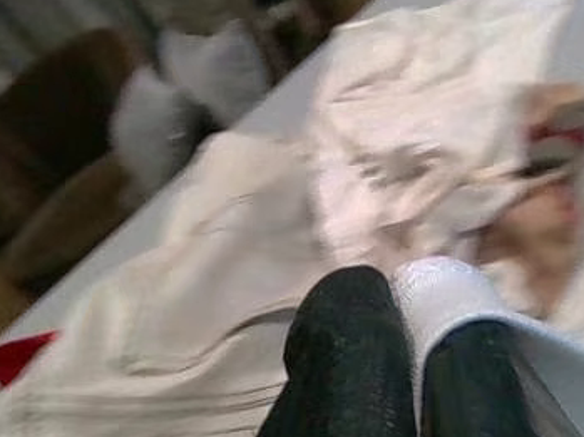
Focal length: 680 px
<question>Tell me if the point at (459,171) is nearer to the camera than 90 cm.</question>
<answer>yep</answer>
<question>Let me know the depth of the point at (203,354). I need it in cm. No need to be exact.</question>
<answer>around 36 cm</answer>
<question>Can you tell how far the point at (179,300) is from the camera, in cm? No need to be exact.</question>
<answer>around 39 cm</answer>
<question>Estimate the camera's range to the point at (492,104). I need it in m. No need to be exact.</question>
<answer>around 0.46 m</answer>
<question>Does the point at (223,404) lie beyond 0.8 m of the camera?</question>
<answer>nope</answer>
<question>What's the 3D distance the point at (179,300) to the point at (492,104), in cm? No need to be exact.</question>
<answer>around 24 cm</answer>
